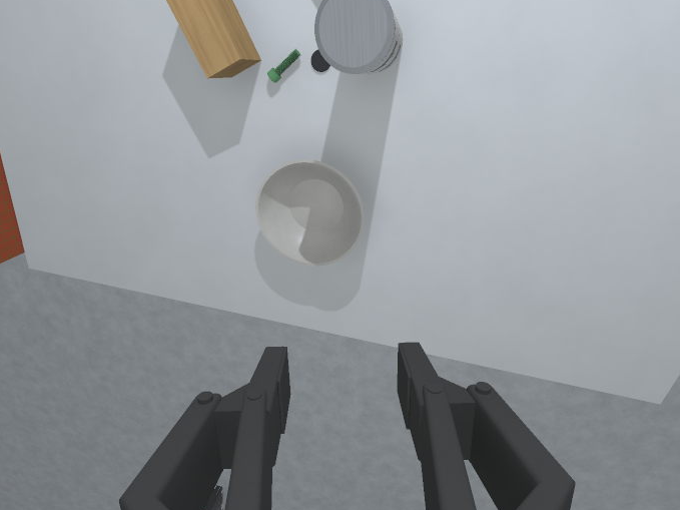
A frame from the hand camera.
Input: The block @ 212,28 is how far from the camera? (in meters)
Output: 0.348 m
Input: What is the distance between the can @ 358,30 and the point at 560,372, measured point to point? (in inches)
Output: 17.8 in
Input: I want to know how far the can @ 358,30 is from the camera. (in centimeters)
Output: 25.6 cm
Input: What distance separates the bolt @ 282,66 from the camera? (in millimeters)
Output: 391 mm
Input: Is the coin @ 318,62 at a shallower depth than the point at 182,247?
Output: Yes
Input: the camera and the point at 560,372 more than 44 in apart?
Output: No
